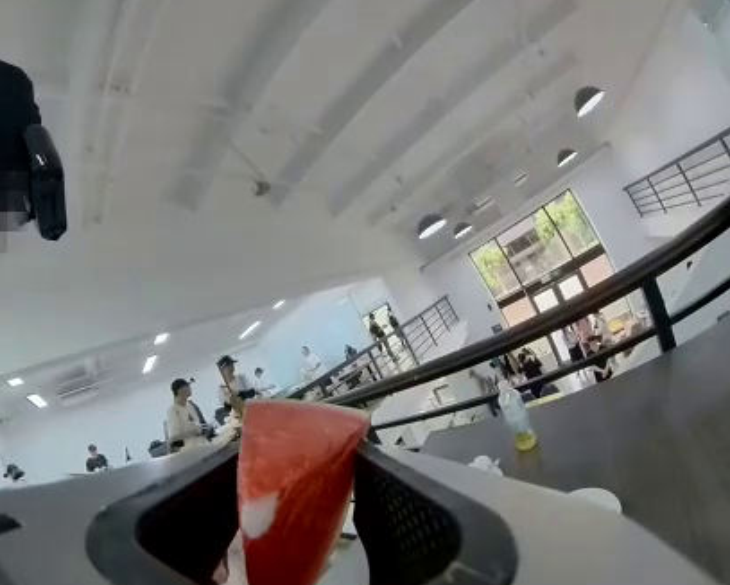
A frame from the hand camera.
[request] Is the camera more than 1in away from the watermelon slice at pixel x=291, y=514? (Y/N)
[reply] Y
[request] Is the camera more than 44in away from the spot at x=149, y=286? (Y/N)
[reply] Y
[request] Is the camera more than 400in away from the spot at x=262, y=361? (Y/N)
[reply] N
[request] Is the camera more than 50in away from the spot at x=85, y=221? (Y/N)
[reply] Y
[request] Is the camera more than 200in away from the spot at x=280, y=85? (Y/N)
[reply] N
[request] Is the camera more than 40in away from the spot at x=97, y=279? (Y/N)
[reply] Y
